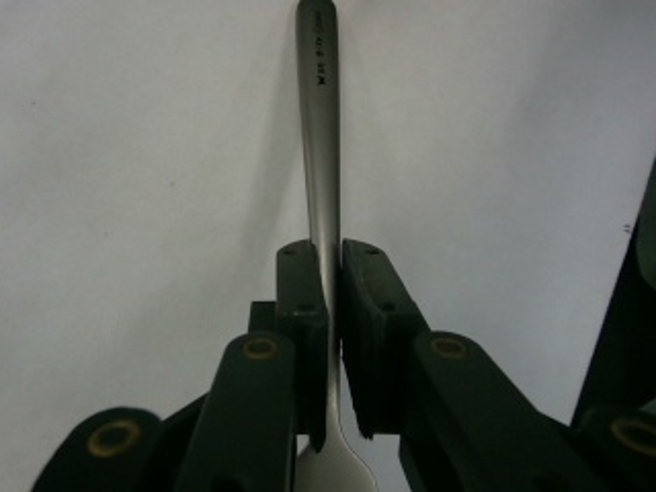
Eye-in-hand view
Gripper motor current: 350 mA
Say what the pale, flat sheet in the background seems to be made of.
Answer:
It seems to be made of paper.
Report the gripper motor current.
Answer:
350 mA
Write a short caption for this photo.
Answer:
Gripper holding a utensil over a pale surface
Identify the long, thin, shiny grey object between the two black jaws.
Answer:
It is a piece of cutlery, such as a fork or spoon, with its head mostly out of view.
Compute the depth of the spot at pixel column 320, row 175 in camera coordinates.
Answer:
11.6 centimeters
